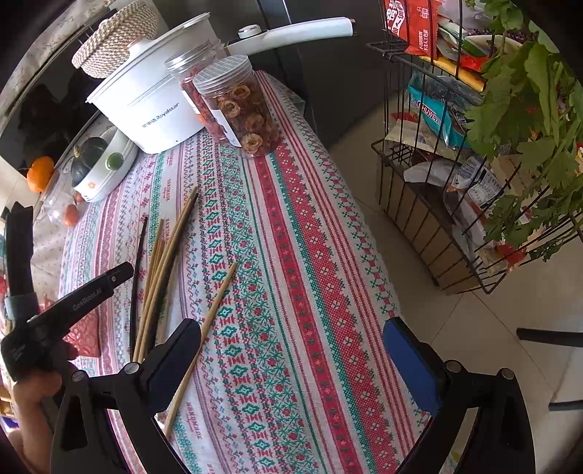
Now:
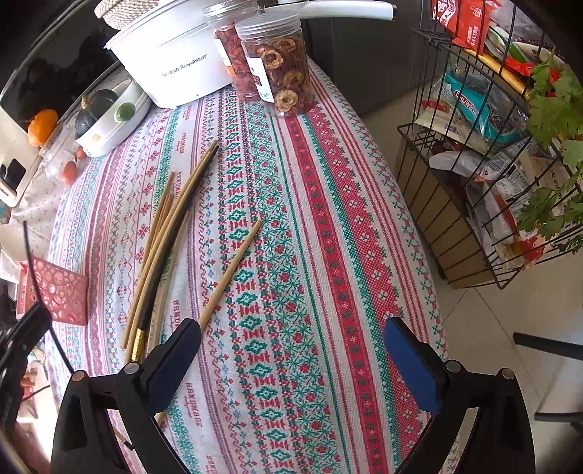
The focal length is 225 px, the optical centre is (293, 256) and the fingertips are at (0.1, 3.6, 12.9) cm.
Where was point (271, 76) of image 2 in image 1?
[233, 123]
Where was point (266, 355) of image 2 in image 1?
[248, 377]
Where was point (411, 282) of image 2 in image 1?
[369, 308]
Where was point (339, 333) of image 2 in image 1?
[306, 357]
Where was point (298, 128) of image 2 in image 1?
[265, 168]
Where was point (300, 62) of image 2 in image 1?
[257, 106]
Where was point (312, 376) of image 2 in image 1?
[286, 394]
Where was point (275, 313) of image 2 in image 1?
[251, 342]
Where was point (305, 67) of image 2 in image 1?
[264, 109]
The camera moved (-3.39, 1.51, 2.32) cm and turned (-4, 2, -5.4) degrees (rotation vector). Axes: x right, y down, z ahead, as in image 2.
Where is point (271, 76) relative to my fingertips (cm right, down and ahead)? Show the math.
Match in image 1: (233, 123)
Lens distortion: too large to triangulate
Estimated depth ≈ 16.1 cm
Right of the camera ≈ -2.0 cm
Down from the camera ≈ -17.0 cm
Offset = (right, down, depth) − fingertips = (-2.0, -17.0, 16.1) − (0.1, 3.6, 12.9) = (-2.1, -20.6, 3.2) cm
Would the fingertips close on that exact spot? no
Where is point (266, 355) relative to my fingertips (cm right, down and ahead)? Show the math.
Match in image 1: (248, 377)
Lens distortion: too large to triangulate
Estimated depth ≈ 14.8 cm
Right of the camera ≈ -1.9 cm
Down from the camera ≈ 7.0 cm
Offset = (right, down, depth) − fingertips = (-1.9, 7.0, 14.8) − (0.1, 3.6, 12.9) = (-2.0, 3.4, 1.9) cm
Would the fingertips close on that exact spot? no
